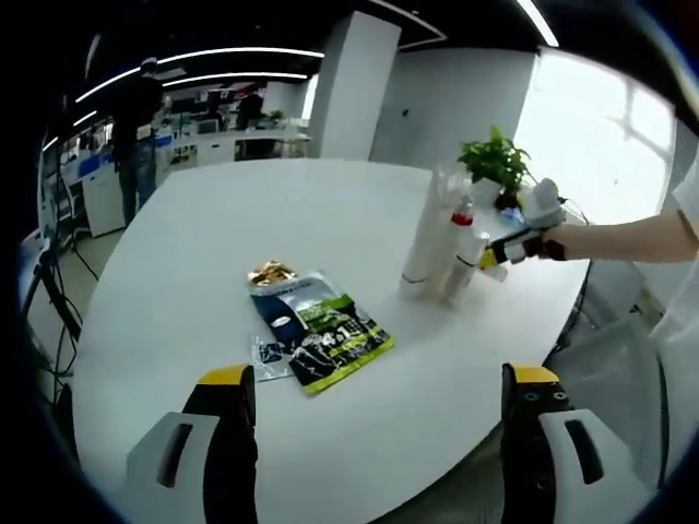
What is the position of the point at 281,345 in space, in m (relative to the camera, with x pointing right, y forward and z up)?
(-0.097, 0.223, -0.081)

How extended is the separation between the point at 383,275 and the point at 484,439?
274mm

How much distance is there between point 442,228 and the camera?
276 mm

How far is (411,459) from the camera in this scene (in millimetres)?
152

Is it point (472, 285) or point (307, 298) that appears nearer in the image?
point (307, 298)

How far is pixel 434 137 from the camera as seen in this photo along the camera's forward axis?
252.7 centimetres

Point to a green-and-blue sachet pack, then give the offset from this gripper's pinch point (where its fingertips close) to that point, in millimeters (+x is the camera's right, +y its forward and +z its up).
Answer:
[317, 328], offset (-60, 128, -16)

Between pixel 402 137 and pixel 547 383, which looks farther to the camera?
pixel 402 137

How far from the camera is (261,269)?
1.034ft

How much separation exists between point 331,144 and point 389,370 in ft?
9.16

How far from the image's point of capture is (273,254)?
0.35 metres

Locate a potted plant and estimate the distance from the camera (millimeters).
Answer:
[492, 164], 822 millimeters

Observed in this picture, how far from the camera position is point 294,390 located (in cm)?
18.9

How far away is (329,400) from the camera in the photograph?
0.19 metres

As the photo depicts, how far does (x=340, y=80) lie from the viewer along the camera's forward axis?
1938mm

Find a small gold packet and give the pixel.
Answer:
(268, 273)

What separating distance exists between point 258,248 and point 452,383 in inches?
13.83

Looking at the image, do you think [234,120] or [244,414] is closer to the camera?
[244,414]

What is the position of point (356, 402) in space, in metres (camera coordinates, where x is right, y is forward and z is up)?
(-0.015, 0.193, -0.126)

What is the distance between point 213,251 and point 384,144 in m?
3.39
